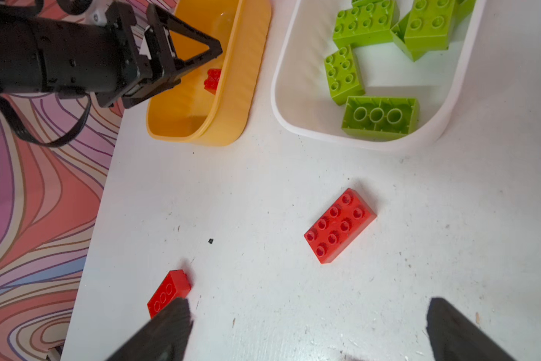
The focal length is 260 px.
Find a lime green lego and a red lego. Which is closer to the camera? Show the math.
Lime green lego: pixel (341, 69), depth ~ 26.4 cm
Red lego: pixel (348, 217), depth ~ 23.2 cm
Compare the depths: 23.2 < 26.4
Closer to the camera: red lego
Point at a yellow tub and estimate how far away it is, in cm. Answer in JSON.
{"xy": [224, 5], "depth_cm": 41.9}
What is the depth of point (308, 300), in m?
0.256
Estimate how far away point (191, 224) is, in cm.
37.7
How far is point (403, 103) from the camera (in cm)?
22.4
